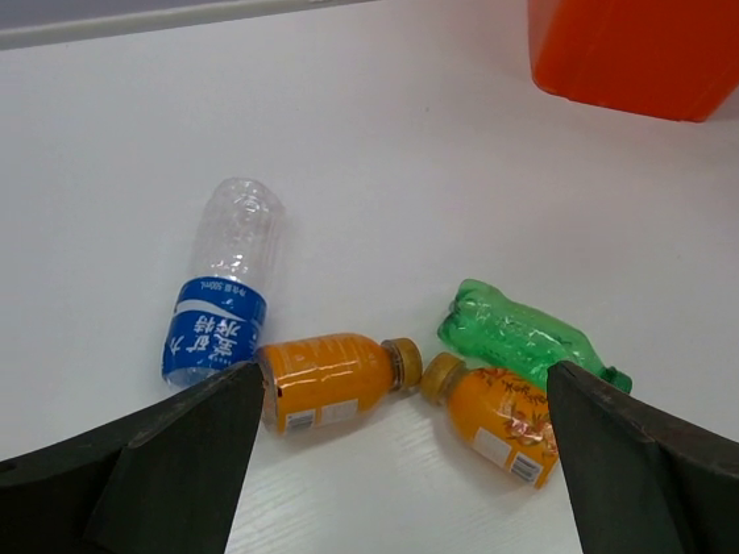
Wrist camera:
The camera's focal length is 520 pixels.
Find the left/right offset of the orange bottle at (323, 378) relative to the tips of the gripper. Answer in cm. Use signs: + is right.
-6.1

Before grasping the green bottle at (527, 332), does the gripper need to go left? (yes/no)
No

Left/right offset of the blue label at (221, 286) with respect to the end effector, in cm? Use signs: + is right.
-13.7

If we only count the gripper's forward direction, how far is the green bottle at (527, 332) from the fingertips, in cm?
16.0

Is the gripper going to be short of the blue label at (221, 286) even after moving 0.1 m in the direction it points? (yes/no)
Yes

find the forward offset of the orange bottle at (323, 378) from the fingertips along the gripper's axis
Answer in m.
0.100

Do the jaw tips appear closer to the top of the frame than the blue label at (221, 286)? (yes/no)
No

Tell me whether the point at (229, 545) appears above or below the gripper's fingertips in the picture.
Below

